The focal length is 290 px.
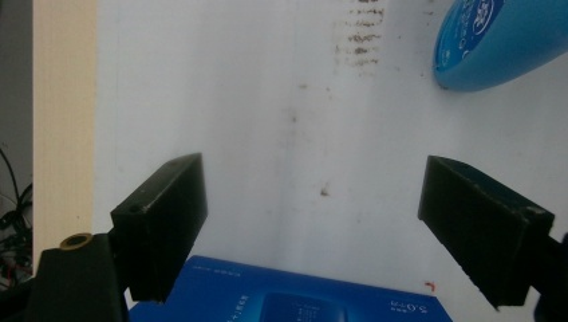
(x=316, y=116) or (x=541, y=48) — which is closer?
(x=541, y=48)

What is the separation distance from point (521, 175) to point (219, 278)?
28.7 cm

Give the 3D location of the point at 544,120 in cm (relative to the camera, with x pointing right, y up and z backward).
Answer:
(22.8, 3.6, -25.2)

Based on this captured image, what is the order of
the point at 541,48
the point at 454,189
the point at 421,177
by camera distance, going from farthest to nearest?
the point at 421,177 > the point at 541,48 > the point at 454,189

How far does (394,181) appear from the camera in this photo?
0.892 feet

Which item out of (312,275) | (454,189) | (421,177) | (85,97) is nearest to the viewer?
(454,189)

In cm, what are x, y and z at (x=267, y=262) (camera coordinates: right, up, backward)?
(-1.7, -10.2, -29.4)

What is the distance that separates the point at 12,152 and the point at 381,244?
147.3 centimetres

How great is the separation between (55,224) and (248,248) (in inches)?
9.35

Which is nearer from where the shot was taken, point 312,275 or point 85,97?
point 312,275

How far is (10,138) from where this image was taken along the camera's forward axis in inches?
45.28

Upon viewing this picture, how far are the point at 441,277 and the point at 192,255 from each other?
248 mm

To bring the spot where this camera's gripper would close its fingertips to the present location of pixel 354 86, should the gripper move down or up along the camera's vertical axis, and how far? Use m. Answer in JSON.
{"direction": "up", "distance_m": 0.076}

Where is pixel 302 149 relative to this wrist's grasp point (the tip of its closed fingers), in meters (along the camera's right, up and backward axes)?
(0.007, 0.019, -0.166)

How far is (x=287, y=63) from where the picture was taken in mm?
273

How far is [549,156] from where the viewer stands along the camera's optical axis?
0.255 metres

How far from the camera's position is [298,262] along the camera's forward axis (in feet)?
0.953

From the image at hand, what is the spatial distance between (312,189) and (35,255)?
345 millimetres

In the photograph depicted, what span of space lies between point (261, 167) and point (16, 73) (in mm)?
1356

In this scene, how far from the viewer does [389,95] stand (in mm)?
265

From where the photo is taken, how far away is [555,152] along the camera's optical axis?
254 mm

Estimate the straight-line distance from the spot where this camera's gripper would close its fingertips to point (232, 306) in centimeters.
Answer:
16.0

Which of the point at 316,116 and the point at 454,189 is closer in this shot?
the point at 454,189

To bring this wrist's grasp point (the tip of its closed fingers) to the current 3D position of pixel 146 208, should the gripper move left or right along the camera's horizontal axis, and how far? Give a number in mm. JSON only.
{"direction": "left", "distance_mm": 42}

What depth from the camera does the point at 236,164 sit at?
28.8 centimetres

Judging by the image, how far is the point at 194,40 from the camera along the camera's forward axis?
0.924 feet

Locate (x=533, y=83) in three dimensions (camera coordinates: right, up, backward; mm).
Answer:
(216, 67, -250)
